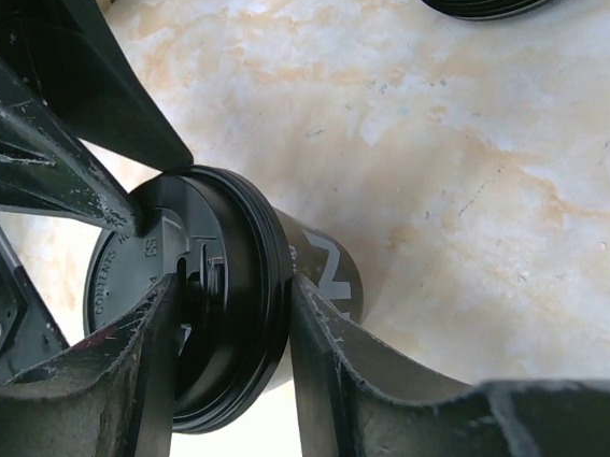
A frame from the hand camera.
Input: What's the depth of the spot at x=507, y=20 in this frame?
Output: About 206 mm.
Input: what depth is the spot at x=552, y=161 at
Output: About 190 mm.
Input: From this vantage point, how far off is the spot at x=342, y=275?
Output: About 209 mm.
